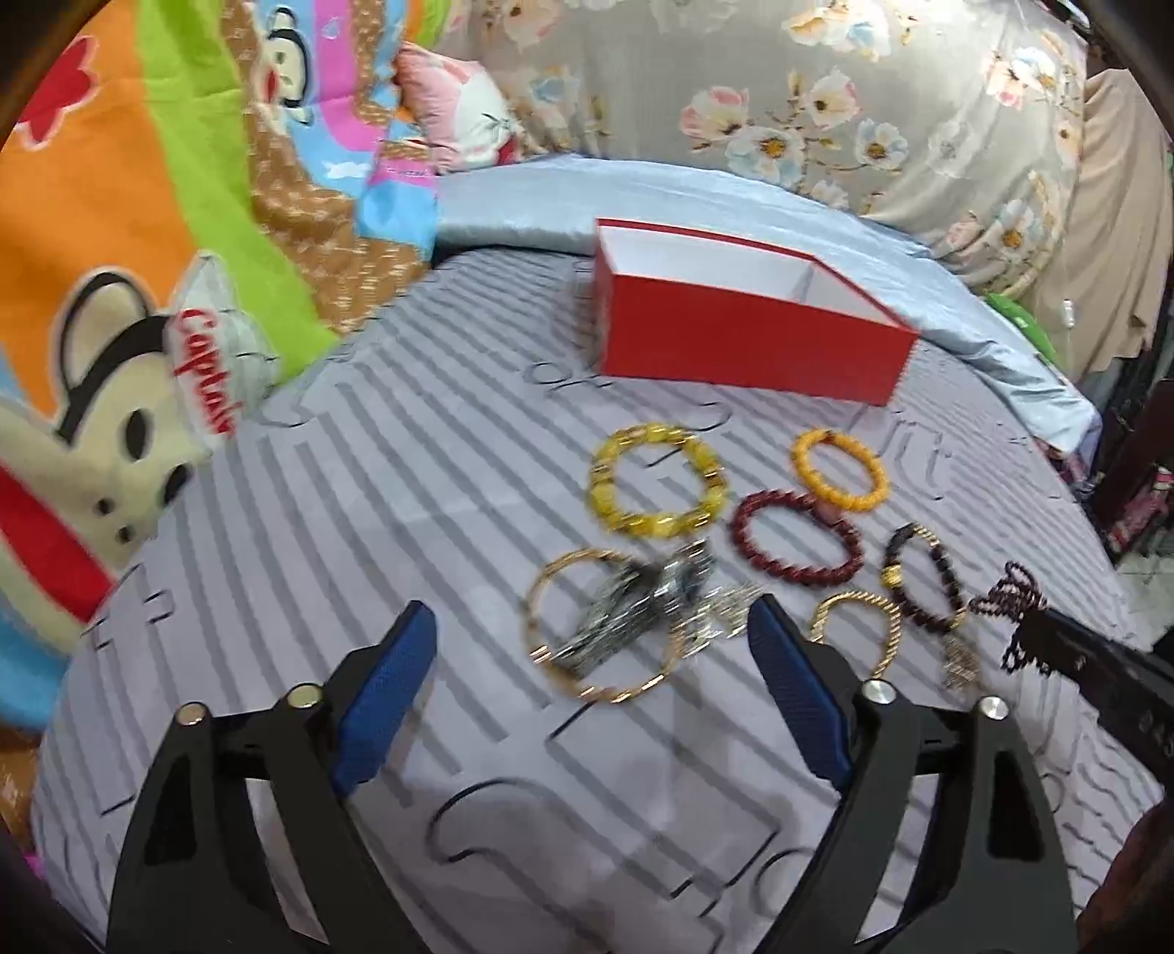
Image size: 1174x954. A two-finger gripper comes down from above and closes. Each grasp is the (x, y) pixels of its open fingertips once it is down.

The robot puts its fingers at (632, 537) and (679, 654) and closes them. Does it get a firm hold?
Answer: Yes

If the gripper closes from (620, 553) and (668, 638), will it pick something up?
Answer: Yes

